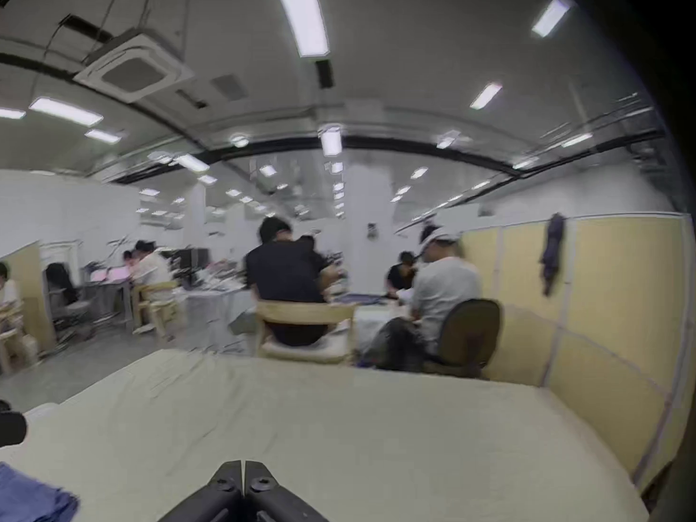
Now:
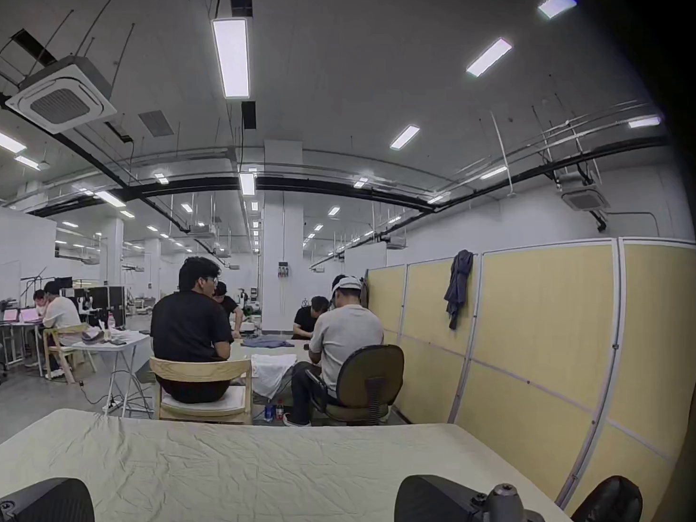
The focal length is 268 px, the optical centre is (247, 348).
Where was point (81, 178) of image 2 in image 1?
[158, 146]
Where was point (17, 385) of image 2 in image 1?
[105, 340]
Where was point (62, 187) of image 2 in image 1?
[139, 156]
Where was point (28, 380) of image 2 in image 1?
[115, 336]
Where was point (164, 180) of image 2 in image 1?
[243, 142]
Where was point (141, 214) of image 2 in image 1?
[222, 178]
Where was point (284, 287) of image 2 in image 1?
[373, 249]
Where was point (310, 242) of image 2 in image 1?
[396, 205]
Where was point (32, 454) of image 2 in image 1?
[137, 386]
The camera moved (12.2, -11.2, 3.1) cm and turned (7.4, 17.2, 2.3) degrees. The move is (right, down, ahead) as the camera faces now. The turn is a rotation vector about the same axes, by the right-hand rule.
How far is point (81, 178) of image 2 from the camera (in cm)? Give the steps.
Same point in image 1: (158, 146)
Lens distortion: too large to triangulate
Depth by eye ≈ 530.8 cm
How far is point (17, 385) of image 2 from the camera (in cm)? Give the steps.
Same point in image 1: (105, 340)
Lens distortion: too large to triangulate
Depth by eye ≈ 257.7 cm
